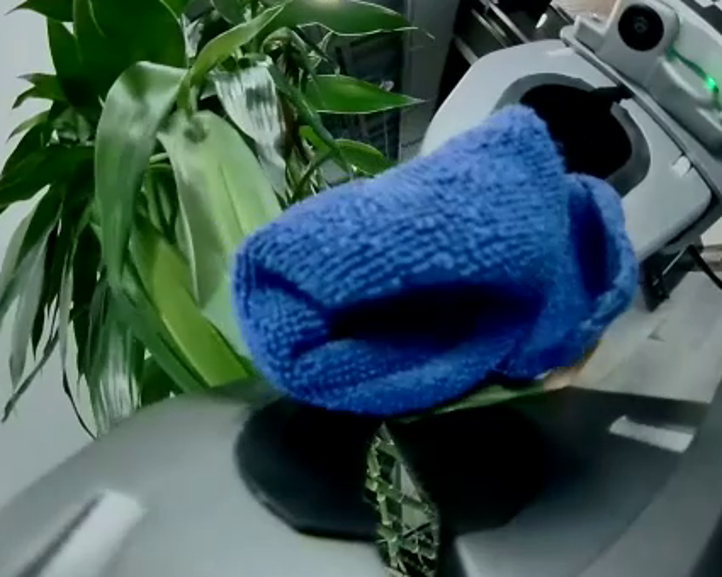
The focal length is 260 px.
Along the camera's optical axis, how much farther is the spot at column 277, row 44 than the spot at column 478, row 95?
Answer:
4.9in
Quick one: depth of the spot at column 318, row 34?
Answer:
62.7in
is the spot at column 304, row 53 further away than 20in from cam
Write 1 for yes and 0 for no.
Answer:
0
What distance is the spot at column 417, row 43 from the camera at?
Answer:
71.0in
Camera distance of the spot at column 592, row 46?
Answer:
2.5in
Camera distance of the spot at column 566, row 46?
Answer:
2.7in
